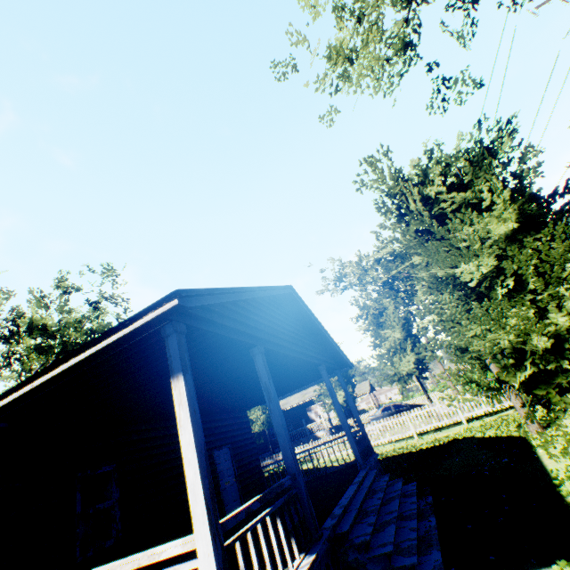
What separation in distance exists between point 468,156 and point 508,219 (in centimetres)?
117

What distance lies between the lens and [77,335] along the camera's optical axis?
2244cm

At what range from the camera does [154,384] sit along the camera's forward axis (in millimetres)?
5988

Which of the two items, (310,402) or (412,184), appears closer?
(412,184)

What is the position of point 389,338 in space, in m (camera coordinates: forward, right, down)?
(18.81, 6.91, 3.56)

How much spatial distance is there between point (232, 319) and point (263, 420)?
18.0m

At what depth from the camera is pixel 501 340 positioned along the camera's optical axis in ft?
13.1

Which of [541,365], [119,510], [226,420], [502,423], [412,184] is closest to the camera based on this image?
[541,365]

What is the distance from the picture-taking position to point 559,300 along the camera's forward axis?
358cm

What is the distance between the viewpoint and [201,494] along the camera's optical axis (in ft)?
10.0

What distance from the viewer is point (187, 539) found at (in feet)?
9.88

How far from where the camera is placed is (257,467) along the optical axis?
1250 cm

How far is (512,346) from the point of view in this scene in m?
3.92

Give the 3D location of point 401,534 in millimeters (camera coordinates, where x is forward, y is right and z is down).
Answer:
(5449, 2222, 4777)

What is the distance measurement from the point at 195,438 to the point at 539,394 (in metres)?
4.44

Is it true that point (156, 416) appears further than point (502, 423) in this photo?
No

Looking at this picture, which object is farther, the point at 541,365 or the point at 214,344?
the point at 214,344

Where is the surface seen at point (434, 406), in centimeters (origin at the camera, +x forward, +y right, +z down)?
(1636, 856, 698)

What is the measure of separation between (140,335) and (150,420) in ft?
20.3

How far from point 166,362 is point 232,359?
154cm

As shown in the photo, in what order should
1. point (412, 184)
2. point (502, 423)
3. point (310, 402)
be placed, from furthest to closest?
point (310, 402), point (502, 423), point (412, 184)

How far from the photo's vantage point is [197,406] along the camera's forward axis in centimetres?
362

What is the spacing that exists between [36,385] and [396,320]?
717 inches
